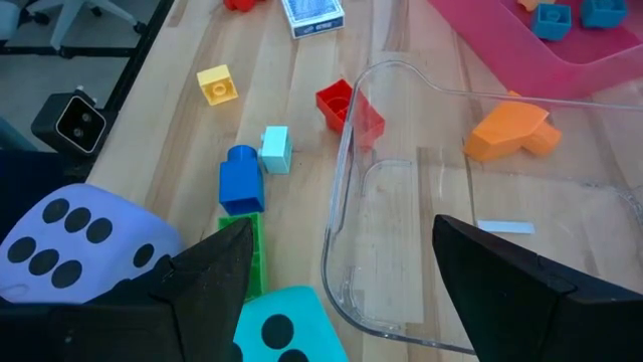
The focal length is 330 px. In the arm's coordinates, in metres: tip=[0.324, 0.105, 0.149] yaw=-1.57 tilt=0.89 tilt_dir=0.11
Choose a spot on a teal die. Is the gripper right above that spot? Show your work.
Teal die: at (286, 324)
Where the gripper would land: (361, 310)
Gap right in the picture ≈ -0.038 m
Gap up in the picture ≈ -0.019 m
Picture right, in the arm's axes = (cos(yaw), sin(yaw)) = (cos(-1.57), sin(-1.57)) = (0.001, -1.000)
Picture up, in the arm's axes = (-sin(yaw), cos(yaw)) = (1.000, 0.001)
Move = gap right · picture right + gap up · picture up = -0.038 · (0.001, -1.000) + (-0.019) · (1.000, 0.001) = (-0.019, 0.038) m
Goal = tip + move = (0.324, 0.105) + (-0.019, 0.038) = (0.305, 0.143) m
Distance to move = √((-0.019)² + 0.038²) = 0.042 m
Lined up (within 0.02 m)? 0.042 ≥ 0.02, so no
